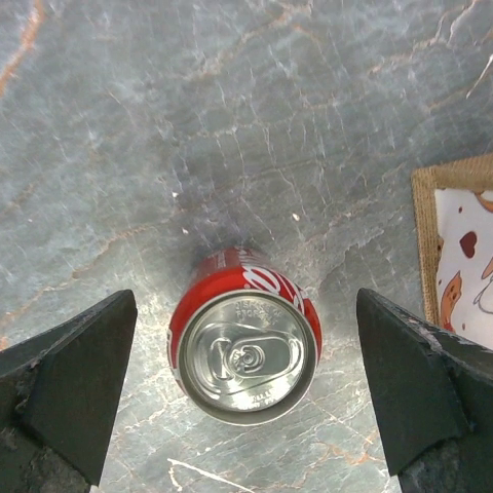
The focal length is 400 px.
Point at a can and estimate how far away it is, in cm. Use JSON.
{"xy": [244, 351], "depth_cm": 15.3}
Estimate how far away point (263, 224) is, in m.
0.26
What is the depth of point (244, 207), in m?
0.26
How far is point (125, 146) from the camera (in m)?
0.25
